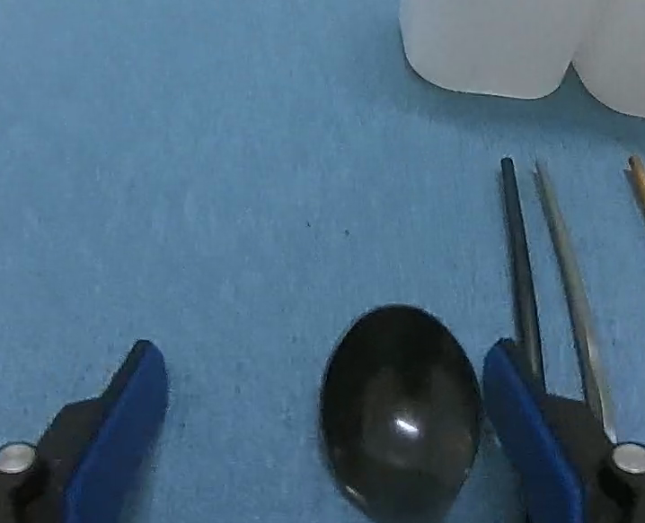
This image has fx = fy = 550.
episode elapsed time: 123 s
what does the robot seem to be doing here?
It looks like it's lining up to pick up the spoon, though one frame can't confirm that.

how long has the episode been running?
It's been running for 123 s.

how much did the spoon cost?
can't tell from a photo

If you stretched a string from the black spoon at 401,422 straight to the point at 644,337, how long would it be? In cm, please. Leave out the unit.
8.4

Assess if the black spoon at 401,422 is at a larger distance from the camera than the point at 355,21. Yes or no?
No

distance from camera to the point at 31,118? In cm, please. Leave out the unit.
17.2

Would you say the point at 269,21 or the point at 644,337 is farther from the camera?
point at 269,21

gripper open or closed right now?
It's open, with the two fingers well apart.

